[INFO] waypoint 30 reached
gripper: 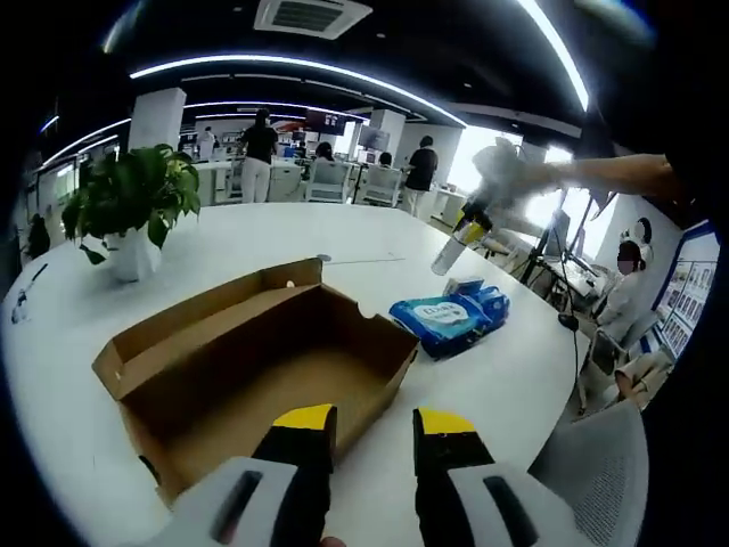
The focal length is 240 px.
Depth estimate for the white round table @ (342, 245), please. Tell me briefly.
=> Looks like 26.5 inches.
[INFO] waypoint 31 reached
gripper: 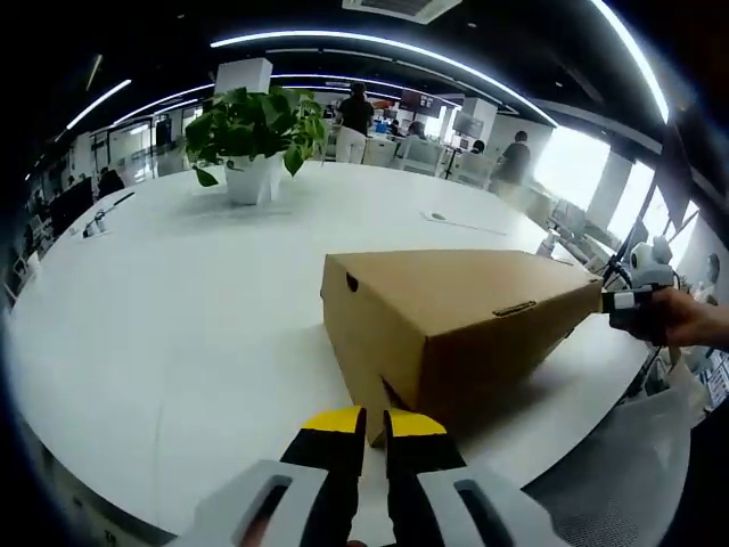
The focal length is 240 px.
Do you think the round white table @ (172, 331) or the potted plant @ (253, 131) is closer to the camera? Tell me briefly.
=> The round white table is nearer.
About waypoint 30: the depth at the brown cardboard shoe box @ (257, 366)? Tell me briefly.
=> Depth: 10.6 inches.
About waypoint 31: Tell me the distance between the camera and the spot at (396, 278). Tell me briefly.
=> It's roughly 5.6 inches from the lens.
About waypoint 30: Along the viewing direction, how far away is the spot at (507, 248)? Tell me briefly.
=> About 100.0 inches.
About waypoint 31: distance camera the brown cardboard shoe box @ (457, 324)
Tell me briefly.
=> About 3.7 inches from the camera.
